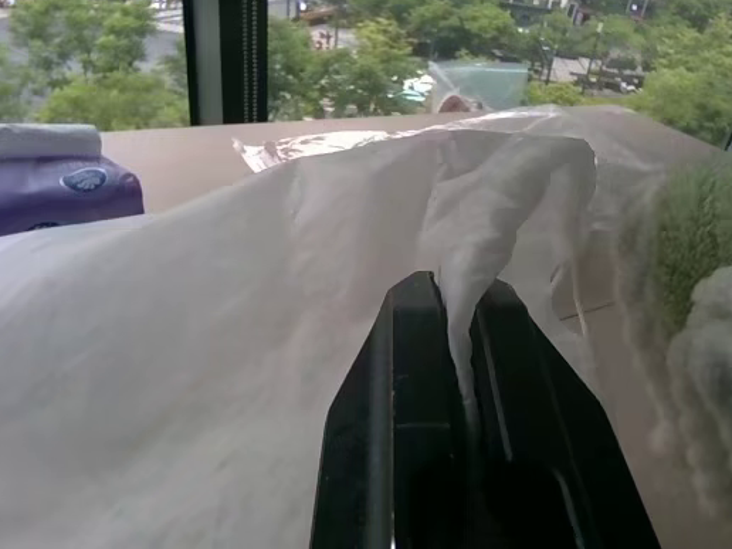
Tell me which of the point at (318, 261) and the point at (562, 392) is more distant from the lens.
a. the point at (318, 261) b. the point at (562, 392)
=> a.
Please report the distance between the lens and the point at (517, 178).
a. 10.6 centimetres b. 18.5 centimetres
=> a.
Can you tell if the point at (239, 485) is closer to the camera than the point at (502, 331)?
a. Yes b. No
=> b.
